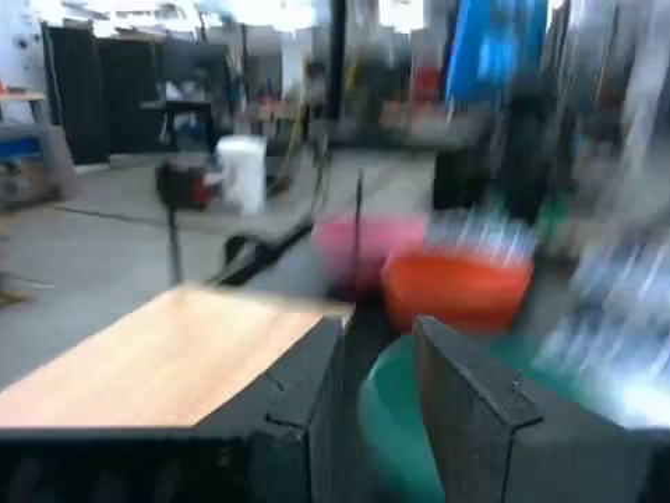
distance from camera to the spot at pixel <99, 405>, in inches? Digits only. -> 11.9
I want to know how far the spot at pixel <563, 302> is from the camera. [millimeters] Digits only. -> 549
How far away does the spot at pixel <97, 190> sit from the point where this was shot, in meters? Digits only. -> 4.778
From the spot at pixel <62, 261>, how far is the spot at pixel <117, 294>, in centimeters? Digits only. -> 75.6
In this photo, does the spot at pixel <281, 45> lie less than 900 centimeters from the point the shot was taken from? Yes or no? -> yes
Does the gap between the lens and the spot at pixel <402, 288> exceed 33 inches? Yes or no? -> no
